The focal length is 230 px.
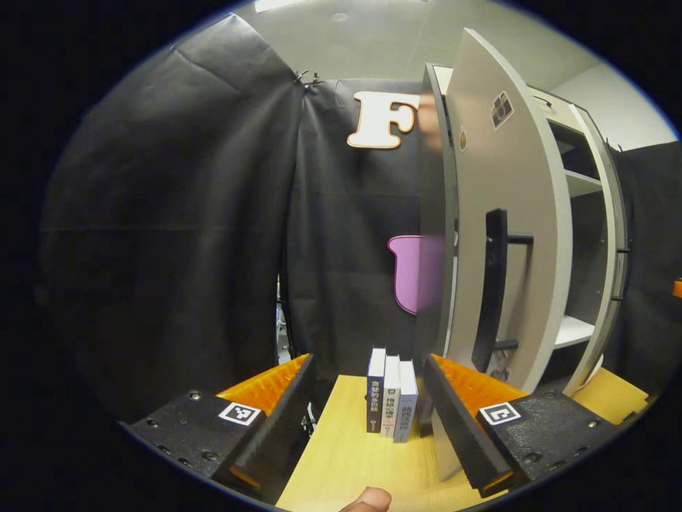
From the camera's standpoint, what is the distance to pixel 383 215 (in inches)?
26.46

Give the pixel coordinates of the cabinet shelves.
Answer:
[575,331]

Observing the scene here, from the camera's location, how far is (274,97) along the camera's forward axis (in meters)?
0.508

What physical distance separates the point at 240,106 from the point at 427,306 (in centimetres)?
71.0

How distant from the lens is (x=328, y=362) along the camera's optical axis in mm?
740

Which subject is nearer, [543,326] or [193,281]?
[543,326]

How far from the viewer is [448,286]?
0.329 metres

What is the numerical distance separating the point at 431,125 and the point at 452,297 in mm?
406

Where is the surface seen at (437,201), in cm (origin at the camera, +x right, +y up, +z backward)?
(17.9, 11.8, -38.9)

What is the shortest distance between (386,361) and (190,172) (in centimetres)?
65.3

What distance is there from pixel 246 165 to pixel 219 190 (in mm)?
111

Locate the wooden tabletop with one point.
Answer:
[351, 462]

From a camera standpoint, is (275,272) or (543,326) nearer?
(543,326)

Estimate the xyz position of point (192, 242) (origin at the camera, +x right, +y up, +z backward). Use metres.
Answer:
(-0.281, 0.028, -0.359)

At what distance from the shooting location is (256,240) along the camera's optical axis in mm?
541

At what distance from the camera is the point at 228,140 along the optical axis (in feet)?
1.319

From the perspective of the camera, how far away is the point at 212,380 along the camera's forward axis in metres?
0.360

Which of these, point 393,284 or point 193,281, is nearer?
point 193,281

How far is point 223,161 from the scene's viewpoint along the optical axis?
403 mm
